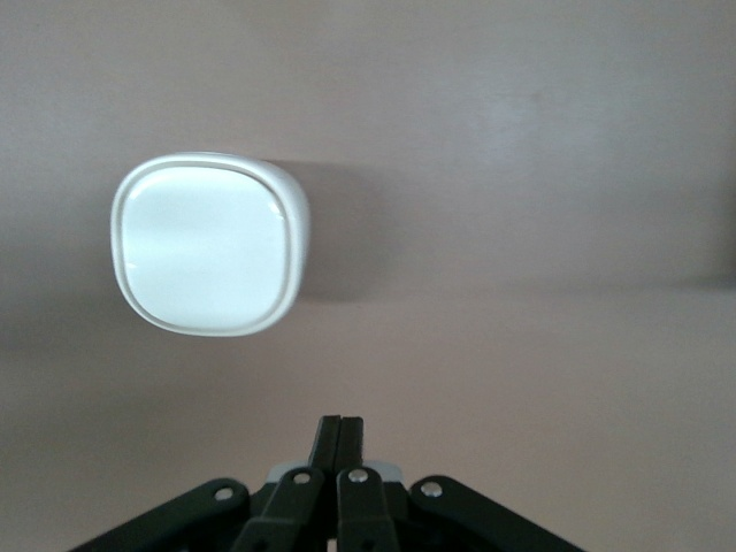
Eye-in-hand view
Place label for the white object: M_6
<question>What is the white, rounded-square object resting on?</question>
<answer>It is resting on a plain greyish-beige surface.</answer>
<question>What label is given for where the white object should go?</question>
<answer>M_6</answer>
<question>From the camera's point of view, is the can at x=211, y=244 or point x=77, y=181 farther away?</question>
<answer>point x=77, y=181</answer>
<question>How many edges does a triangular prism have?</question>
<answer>Nine edges</answer>
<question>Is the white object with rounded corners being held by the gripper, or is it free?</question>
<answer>It is free and not being held.</answer>
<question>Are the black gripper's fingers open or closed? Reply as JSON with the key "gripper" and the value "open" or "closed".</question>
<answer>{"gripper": "closed"}</answer>
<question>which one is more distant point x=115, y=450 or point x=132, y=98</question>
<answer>point x=115, y=450</answer>
